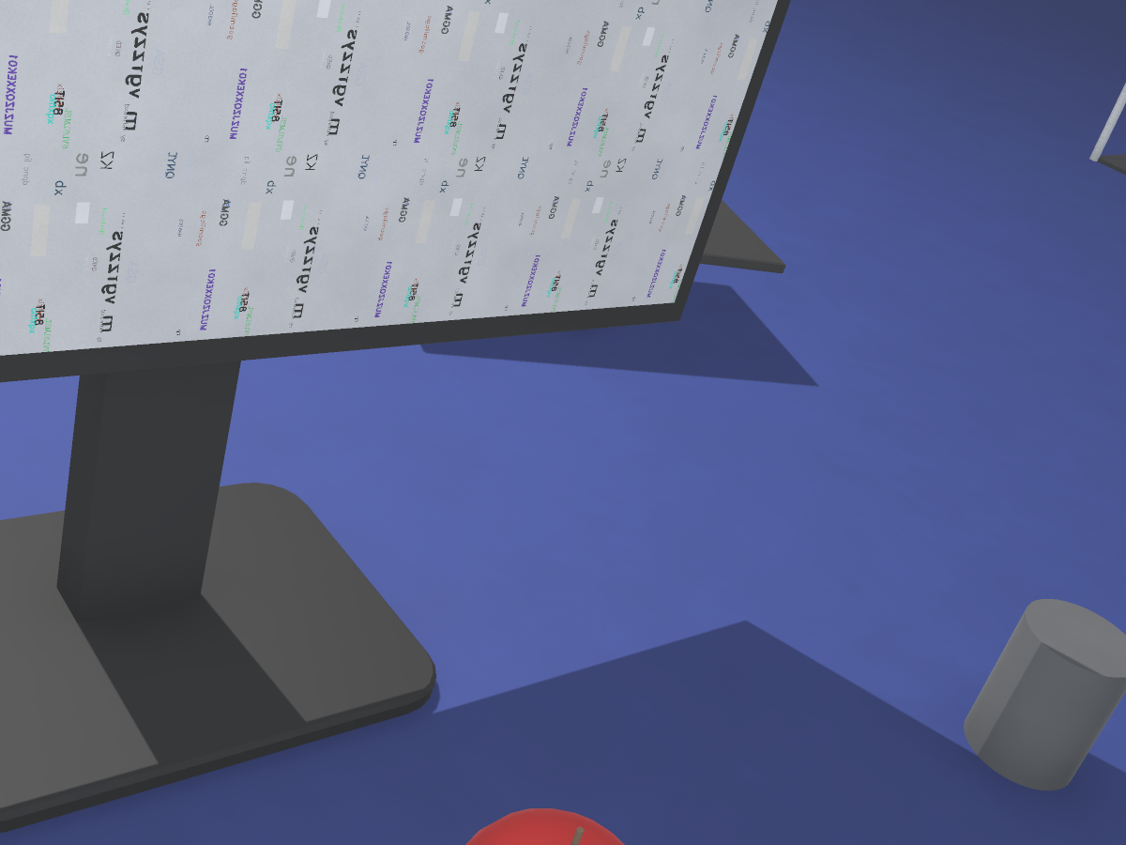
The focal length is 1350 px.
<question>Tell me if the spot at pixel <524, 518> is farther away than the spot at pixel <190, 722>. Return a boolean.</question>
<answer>True</answer>
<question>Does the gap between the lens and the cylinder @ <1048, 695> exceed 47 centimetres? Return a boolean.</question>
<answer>True</answer>
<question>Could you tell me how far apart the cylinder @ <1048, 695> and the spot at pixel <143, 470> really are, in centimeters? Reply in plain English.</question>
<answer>About 42.5 centimetres apart.</answer>
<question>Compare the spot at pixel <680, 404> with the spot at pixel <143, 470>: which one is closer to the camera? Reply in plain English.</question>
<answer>The spot at pixel <143, 470>.</answer>
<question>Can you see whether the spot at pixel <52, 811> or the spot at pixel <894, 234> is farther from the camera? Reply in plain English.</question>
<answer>That's the spot at pixel <894, 234>.</answer>
